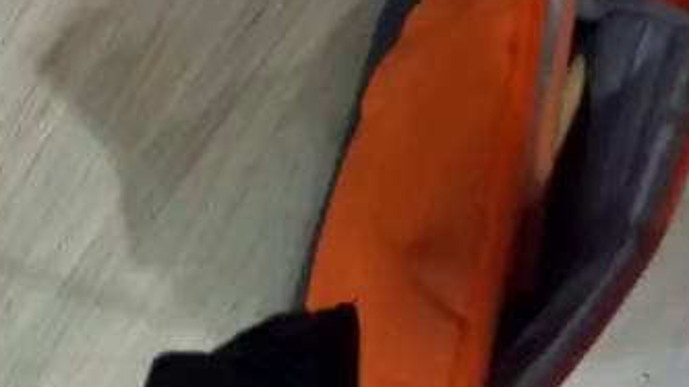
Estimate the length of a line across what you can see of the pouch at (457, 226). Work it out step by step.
True size ≈ 9.7 cm
Edge pixels: (338, 175), (623, 297)
Size in pixels = √((623 - 338)² + (297 - 175)²) = 310 px
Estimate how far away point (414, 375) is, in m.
0.23
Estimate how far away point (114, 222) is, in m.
0.27
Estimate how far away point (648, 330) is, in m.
0.34
